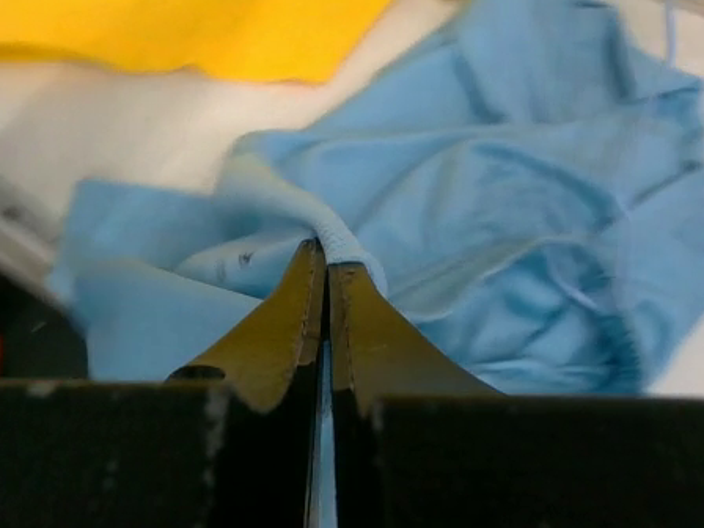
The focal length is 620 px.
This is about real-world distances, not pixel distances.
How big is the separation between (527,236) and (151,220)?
8.89 inches

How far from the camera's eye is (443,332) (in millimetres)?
338

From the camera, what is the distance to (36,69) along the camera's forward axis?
378 mm

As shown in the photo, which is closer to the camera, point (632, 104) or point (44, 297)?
point (44, 297)

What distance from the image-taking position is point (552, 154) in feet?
1.263

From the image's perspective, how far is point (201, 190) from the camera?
0.367 meters

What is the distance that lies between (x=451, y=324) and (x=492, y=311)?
2.7 cm

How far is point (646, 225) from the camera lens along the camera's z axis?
1.271ft

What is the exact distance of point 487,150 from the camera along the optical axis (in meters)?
0.379

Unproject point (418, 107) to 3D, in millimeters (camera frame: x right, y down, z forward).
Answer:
(44, -108, 397)

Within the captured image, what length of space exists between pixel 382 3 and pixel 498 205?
0.166 m

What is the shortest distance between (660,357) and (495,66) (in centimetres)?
21.5

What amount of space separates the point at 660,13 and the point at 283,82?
0.976 ft

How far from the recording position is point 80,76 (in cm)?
38.0

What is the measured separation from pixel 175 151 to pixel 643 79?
334 millimetres

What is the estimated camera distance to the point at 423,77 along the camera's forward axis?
1.307ft

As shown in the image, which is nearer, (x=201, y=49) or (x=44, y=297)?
(x=44, y=297)

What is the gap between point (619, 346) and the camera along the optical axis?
352 millimetres

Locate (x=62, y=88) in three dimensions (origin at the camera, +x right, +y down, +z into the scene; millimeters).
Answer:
(-191, -117, 376)

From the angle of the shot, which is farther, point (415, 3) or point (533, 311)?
point (415, 3)

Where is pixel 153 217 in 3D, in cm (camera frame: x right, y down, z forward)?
(-11.8, -3.0, 34.8)
